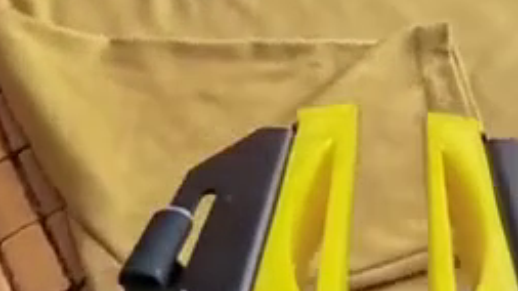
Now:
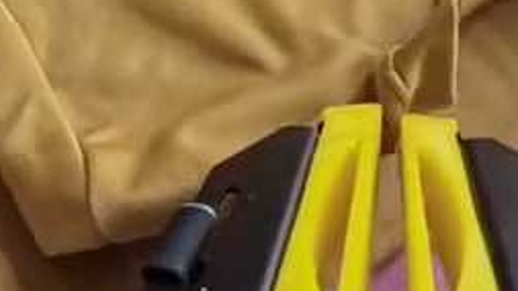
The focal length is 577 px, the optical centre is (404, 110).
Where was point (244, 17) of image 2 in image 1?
out of view
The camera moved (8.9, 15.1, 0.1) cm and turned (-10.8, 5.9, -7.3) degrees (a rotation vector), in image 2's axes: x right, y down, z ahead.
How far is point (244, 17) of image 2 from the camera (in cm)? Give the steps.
In image 1: out of view, so can't triangulate
Depth ≈ 23.9 cm
